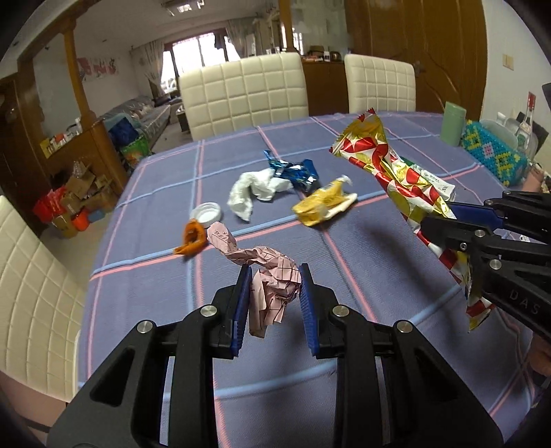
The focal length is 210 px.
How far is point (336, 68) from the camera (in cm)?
155.7
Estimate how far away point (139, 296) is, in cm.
19.5
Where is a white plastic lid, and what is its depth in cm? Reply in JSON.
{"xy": [207, 213], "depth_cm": 27.1}
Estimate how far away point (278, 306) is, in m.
0.107
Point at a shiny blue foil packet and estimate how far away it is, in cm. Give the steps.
Location: (303, 176)
Edges: (270, 167), (318, 178)
Size in pixels = sqrt((318 - 270)^2 + (178 - 167)^2) = 49 px
True size: about 7.2 cm
Depth = focal length * true size / size in pixels = 210 * 7.2 / 49 = 30.9 cm
